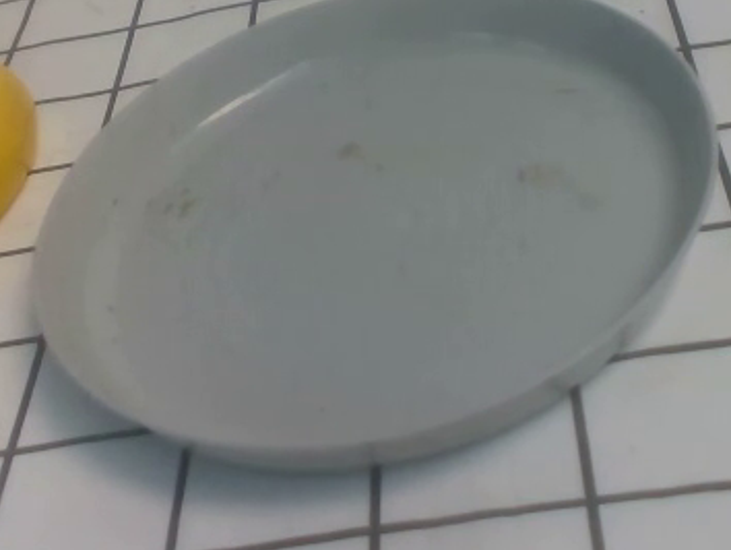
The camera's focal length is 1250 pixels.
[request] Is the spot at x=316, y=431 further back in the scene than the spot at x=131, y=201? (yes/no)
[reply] no
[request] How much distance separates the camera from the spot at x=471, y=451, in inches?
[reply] roughly 11.6 inches
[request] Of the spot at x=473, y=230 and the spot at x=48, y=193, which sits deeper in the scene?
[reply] the spot at x=48, y=193
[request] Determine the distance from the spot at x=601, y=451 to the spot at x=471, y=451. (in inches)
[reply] roughly 1.2 inches
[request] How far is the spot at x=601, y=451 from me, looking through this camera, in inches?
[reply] roughly 11.2 inches
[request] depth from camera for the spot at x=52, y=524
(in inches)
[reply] roughly 12.3 inches
